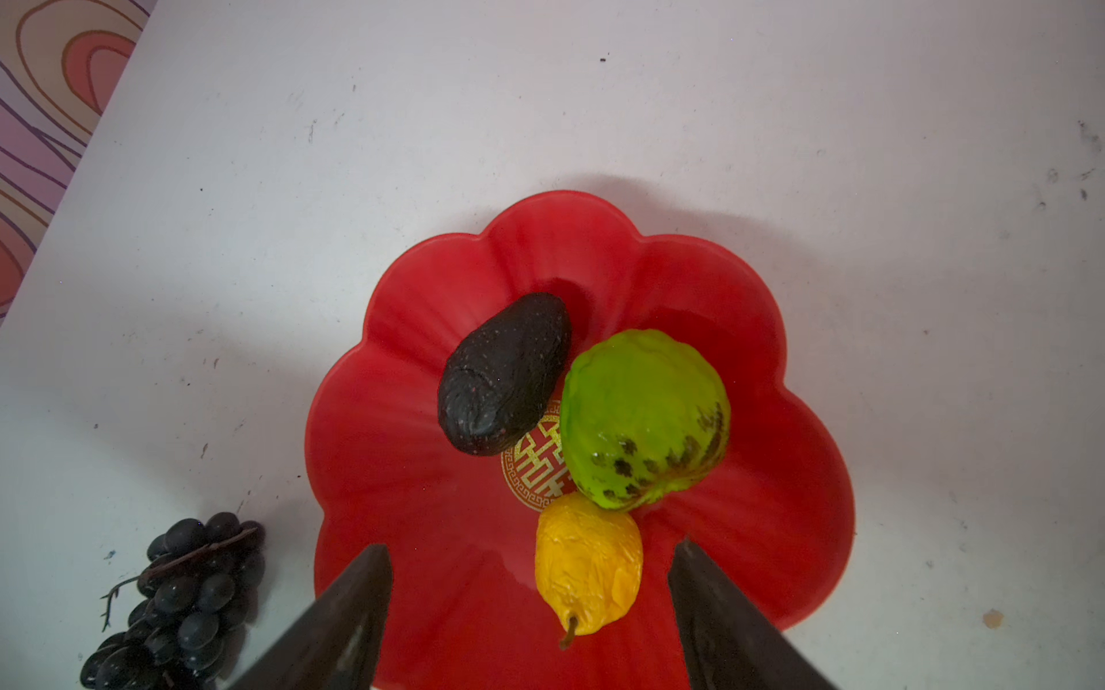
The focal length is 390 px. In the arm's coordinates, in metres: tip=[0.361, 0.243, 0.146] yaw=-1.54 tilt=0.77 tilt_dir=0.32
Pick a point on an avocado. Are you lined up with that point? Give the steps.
Avocado: pixel (504, 374)
Spot straight below the gripper: (578, 511)
Offset right in the image ≈ -0.032 m
Offset up in the image ≈ 0.060 m
Image right, in the arm's axes = (cos(yaw), sin(yaw)) = (cos(-1.54), sin(-1.54)) = (0.031, -1.000)
Image up, in the arm's axes = (-sin(yaw), cos(yaw)) = (1.000, 0.031)
Move = offset right × image right + offset up × image up = -0.032 × (0.031, -1.000) + 0.060 × (1.000, 0.031) = (0.059, 0.034) m
Goal = tip + move = (0.361, 0.243) + (0.059, 0.034) = (0.420, 0.277) m
Length of the move = √(0.059² + 0.034²) = 0.068 m
Lined up (within 0.02 m)? 0.068 ≥ 0.02, so no
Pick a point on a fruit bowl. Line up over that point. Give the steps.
Fruit bowl: pixel (778, 417)
Spot straight below the gripper: (578, 511)
Offset right in the image ≈ 0.087 m
Offset up in the image ≈ 0.038 m
Image right, in the arm's axes = (cos(yaw), sin(yaw)) = (cos(-1.54), sin(-1.54)) = (0.031, -1.000)
Image up, in the arm's axes = (-sin(yaw), cos(yaw)) = (1.000, 0.031)
Move = offset right × image right + offset up × image up = 0.087 × (0.031, -1.000) + 0.038 × (1.000, 0.031) = (0.041, -0.086) m
Goal = tip + move = (0.361, 0.243) + (0.041, -0.086) = (0.402, 0.157) m
Length of the move = √(0.041² + (-0.086)²) = 0.095 m
Lined up before moving (within 0.02 m)? 0.095 ≥ 0.02, so no
